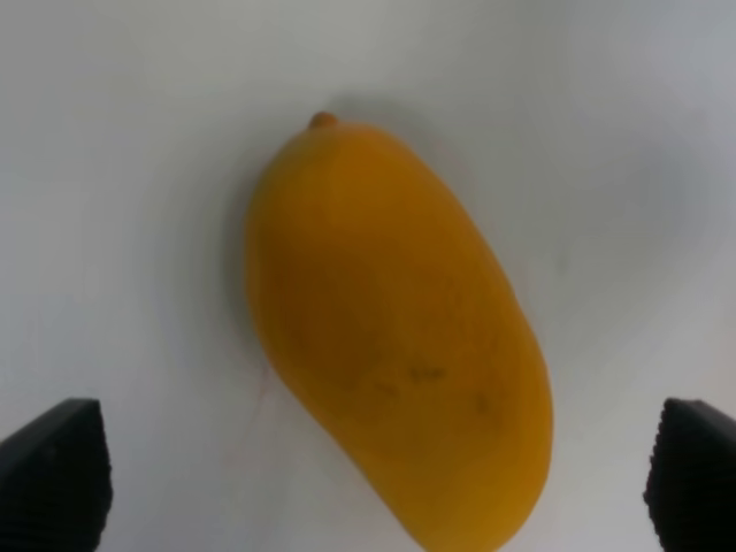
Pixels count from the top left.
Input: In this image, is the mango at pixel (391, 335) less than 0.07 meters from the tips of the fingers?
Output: yes
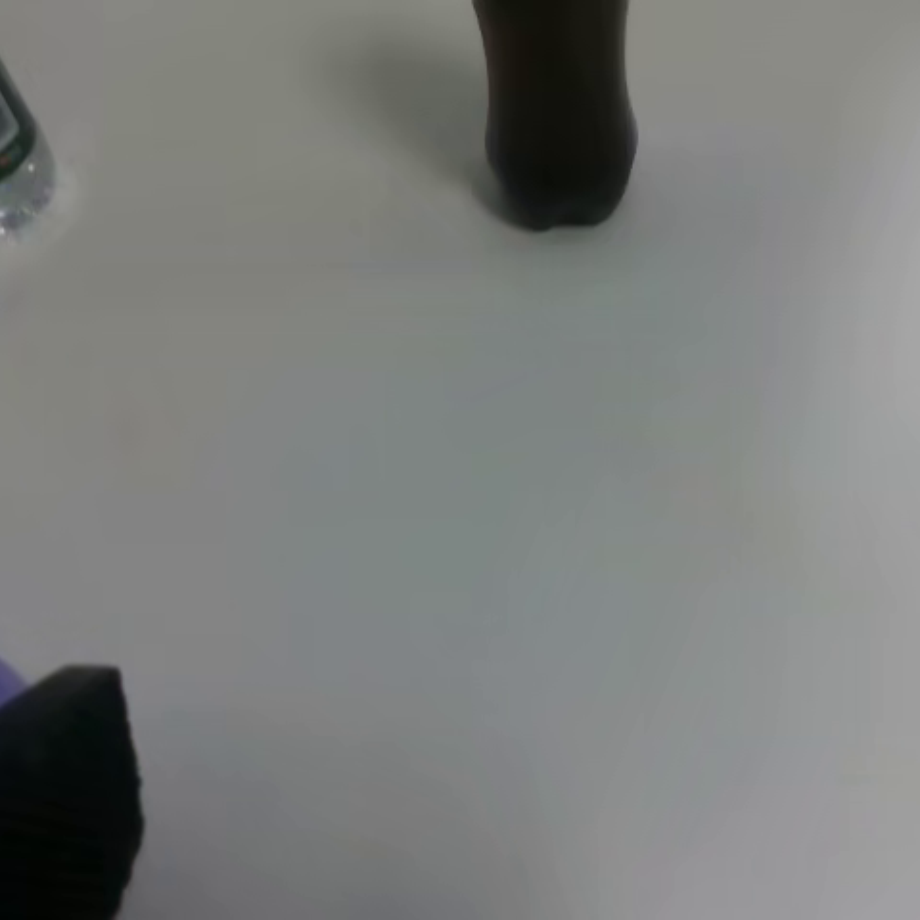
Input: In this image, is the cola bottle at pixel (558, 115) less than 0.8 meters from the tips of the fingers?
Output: yes
